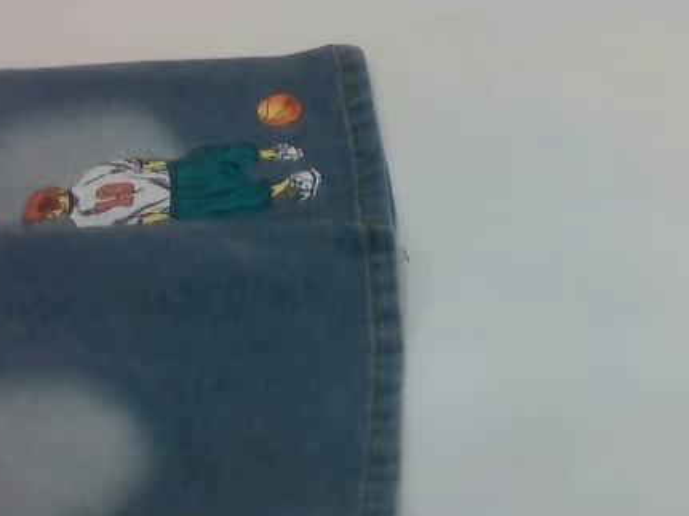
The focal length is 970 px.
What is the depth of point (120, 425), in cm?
47.6
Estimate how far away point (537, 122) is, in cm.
59.2
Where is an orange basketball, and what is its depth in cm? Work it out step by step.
Position in the image: (277, 111)
Opposite edges: (258, 110), (302, 110)
Span in pixels = 302 − 258 = 44 px
Actual span ≈ 2.8 cm
Distance from the camera = focal length × actual span ÷ span in pixels = 970 × 2.8 ÷ 44 = 61.7 cm
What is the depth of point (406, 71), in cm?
62.1
